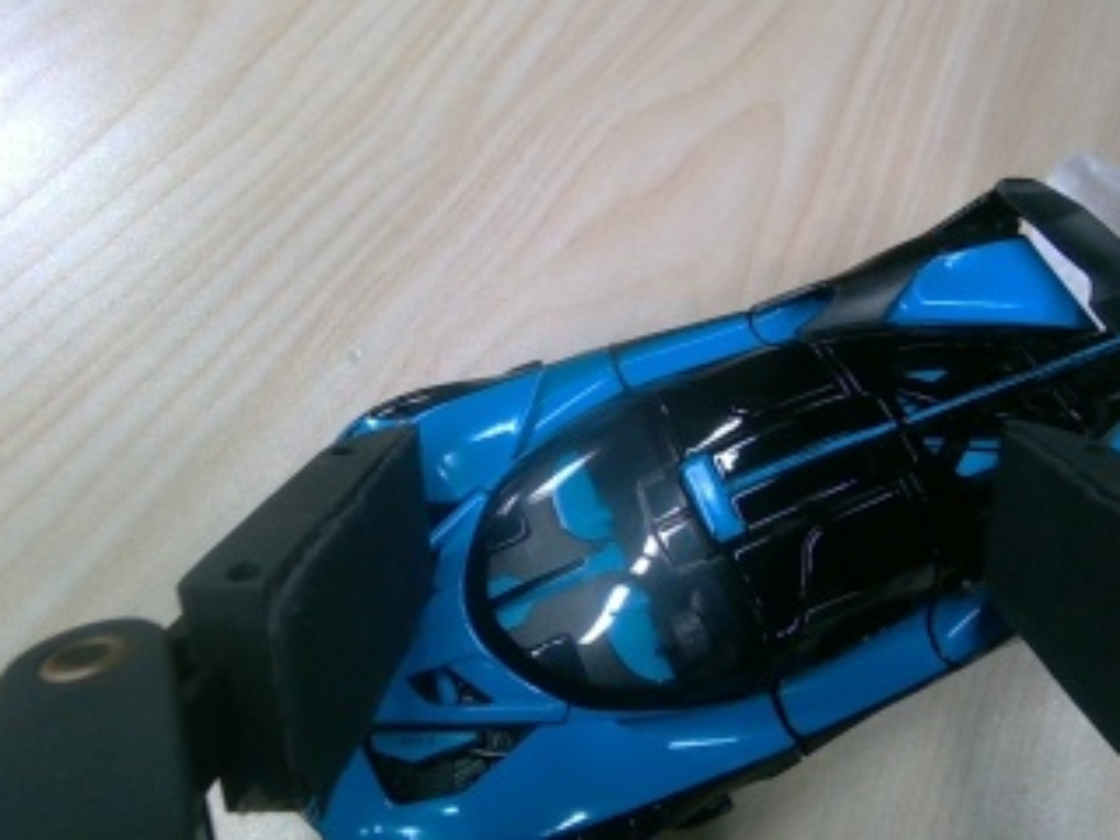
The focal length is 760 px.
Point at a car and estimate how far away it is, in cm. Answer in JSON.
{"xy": [708, 488], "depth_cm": 9.2}
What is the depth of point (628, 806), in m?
0.091
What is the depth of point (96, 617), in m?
0.115
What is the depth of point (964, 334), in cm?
11.9
